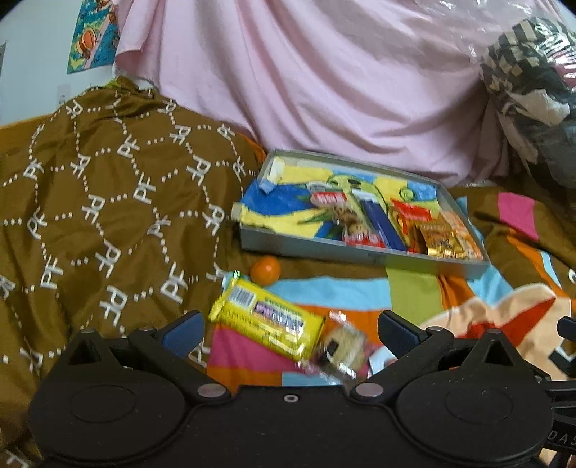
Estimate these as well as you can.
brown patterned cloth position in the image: (108, 201)
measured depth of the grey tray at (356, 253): 0.311 metres.
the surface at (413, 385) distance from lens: 0.059 metres.
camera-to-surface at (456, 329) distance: 0.284 metres.
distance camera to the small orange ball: 0.299 metres.
